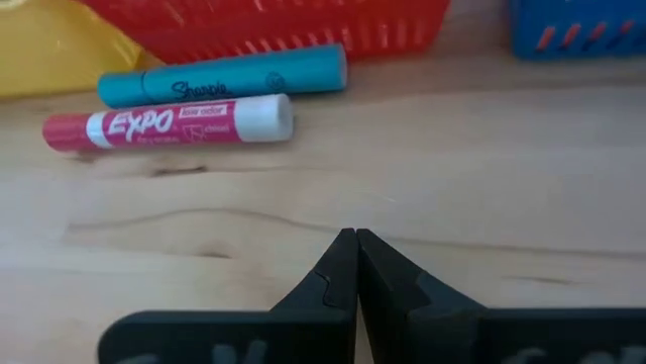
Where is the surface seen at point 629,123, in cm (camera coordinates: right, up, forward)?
(9.6, 1.9, 10.2)

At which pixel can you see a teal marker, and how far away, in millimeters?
(223, 74), 132 millimeters

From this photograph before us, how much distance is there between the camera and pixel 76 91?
6.86 inches

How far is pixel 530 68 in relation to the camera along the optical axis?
11.8 cm

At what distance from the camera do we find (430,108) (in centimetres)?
11.8

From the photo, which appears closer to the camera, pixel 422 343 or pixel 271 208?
pixel 422 343

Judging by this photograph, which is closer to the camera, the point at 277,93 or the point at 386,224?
the point at 386,224

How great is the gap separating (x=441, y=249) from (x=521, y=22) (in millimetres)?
82

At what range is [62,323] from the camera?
113mm

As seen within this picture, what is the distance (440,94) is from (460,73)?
0.012 meters

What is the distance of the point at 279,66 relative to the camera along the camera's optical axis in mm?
127

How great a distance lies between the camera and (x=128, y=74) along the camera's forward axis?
14.5 cm

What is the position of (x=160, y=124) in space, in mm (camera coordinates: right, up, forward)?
(-64, 23, 127)

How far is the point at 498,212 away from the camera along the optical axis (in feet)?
0.322

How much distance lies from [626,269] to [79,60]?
22.3cm

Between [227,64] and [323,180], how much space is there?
0.209 feet

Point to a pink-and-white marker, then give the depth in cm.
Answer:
(166, 125), 12.7 cm

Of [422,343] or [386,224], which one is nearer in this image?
[422,343]

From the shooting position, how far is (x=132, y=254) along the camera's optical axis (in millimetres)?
119
